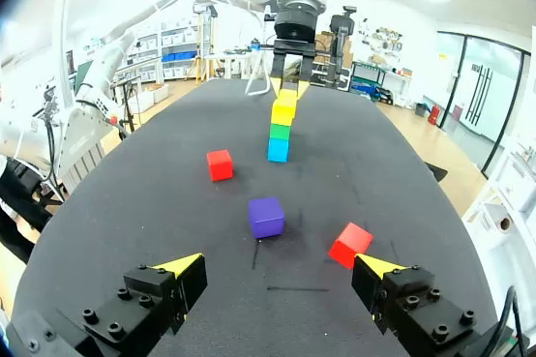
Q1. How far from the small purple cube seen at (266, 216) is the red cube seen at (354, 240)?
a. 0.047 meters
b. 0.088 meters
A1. b

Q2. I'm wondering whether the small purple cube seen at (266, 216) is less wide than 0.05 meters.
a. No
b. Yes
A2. b

